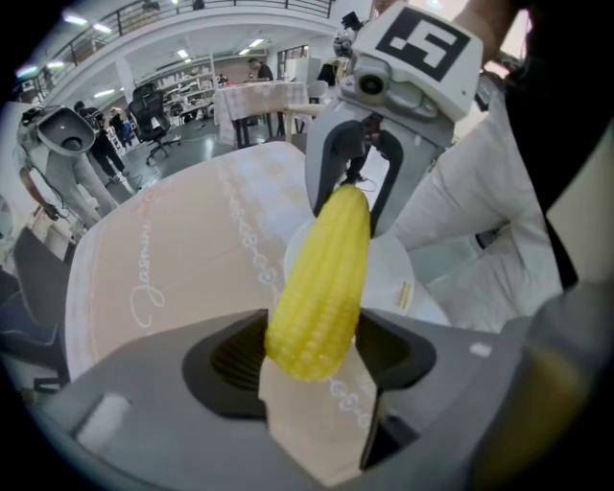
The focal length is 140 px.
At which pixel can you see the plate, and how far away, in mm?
(408, 279), 147 mm

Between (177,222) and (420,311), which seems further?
(177,222)

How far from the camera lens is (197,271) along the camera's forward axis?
0.461 feet

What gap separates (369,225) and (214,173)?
0.28 metres

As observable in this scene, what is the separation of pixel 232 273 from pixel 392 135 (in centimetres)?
20.1

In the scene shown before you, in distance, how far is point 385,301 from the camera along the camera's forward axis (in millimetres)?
136

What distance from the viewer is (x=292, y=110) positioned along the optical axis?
1.642ft

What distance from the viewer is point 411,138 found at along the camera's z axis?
8.6 centimetres

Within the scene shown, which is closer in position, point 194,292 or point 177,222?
point 194,292

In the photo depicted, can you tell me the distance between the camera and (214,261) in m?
0.15

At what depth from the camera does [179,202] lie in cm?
19.1

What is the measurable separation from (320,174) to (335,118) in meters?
0.05

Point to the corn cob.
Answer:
(321, 279)

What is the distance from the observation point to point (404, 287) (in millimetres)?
143

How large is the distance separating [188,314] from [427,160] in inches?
10.19

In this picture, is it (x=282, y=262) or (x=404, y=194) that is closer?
(x=404, y=194)

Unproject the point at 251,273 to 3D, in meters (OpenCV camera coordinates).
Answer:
(-0.061, 0.036, 0.149)

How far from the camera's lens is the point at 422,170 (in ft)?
0.28

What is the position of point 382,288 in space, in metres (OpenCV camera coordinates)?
(0.083, 0.053, 0.146)
